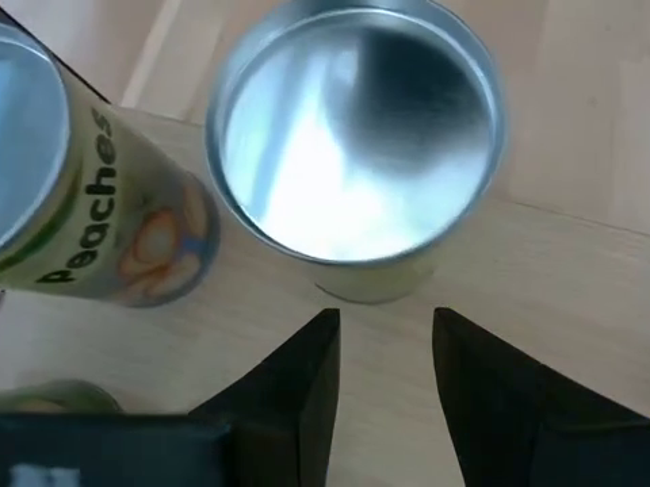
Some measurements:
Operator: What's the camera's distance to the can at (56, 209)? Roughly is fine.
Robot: 11 cm
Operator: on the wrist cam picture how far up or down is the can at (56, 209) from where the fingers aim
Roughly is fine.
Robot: 3 cm up
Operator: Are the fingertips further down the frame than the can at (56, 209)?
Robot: Yes
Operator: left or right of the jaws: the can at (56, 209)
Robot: Left
